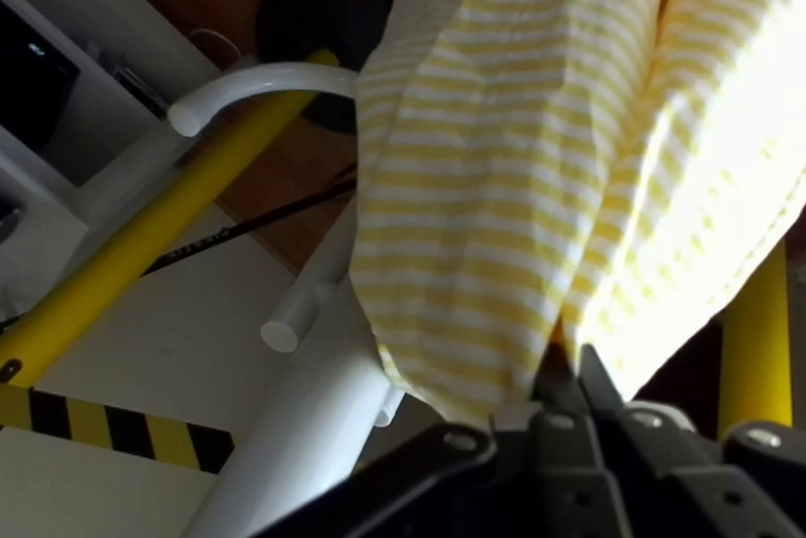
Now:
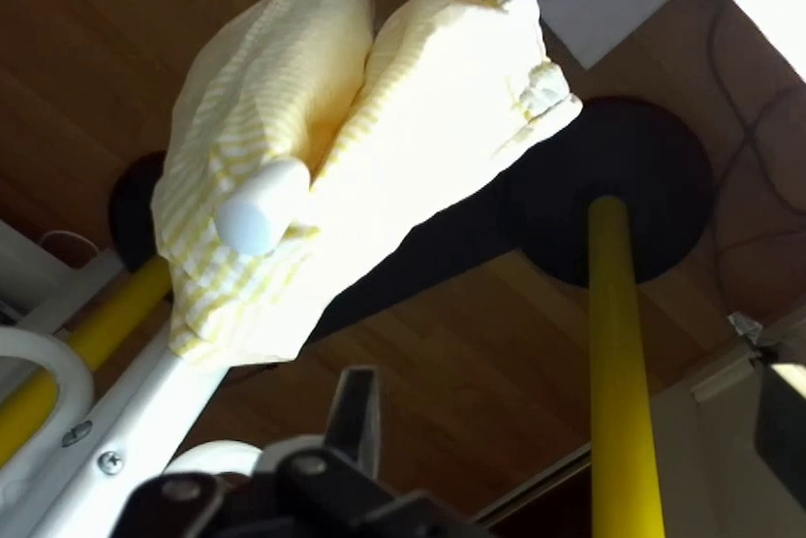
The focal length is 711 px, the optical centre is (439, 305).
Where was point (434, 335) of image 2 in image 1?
hidden
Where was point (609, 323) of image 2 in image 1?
hidden
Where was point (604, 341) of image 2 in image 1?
hidden
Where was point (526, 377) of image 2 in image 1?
hidden
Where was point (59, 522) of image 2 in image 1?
hidden
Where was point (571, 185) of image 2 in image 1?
hidden
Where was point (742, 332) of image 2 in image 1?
out of view
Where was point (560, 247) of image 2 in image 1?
hidden
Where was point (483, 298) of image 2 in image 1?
hidden
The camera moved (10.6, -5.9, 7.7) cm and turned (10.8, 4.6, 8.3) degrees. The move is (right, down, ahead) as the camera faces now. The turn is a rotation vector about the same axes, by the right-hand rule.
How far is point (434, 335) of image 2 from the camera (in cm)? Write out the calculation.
In image 1: hidden, so can't triangulate
Estimated depth ≈ 143.6 cm
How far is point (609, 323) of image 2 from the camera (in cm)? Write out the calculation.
In image 1: hidden, so can't triangulate
Estimated depth ≈ 88.1 cm
